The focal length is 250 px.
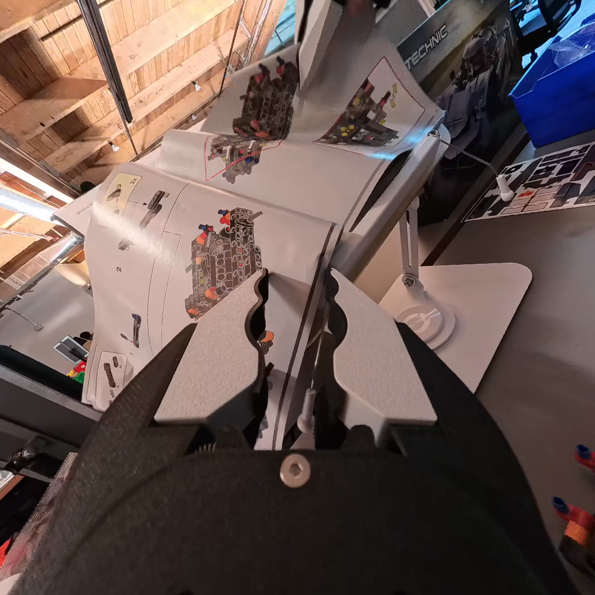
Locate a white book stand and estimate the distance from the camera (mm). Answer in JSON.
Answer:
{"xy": [457, 289], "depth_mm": 314}

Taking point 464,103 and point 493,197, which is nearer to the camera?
point 493,197

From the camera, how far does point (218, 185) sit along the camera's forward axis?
0.720 feet

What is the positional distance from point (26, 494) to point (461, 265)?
217.4 centimetres

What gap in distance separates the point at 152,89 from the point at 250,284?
20.607 ft

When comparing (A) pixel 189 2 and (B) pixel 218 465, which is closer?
(B) pixel 218 465

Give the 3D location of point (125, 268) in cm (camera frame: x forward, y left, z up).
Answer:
(19.2, 13.2, 2.2)

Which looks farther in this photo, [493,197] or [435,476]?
[493,197]

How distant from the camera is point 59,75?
307.8 centimetres

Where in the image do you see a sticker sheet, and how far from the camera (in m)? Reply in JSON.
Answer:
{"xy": [547, 183], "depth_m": 0.349}

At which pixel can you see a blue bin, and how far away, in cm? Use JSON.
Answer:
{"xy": [560, 96], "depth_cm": 35.8}

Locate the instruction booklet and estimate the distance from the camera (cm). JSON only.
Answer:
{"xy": [257, 193], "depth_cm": 20.9}

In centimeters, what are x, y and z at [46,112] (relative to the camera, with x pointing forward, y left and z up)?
(309.0, 311.3, 229.2)

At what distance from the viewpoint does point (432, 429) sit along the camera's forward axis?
60mm

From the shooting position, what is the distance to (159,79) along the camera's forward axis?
14.748 ft

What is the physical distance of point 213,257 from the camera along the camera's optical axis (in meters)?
0.164

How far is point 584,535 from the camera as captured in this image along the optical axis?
126 millimetres

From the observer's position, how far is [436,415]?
63 mm

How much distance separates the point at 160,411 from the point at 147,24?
17.697 feet

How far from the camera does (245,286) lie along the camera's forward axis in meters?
0.115

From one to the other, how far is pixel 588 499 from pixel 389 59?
1.185 ft
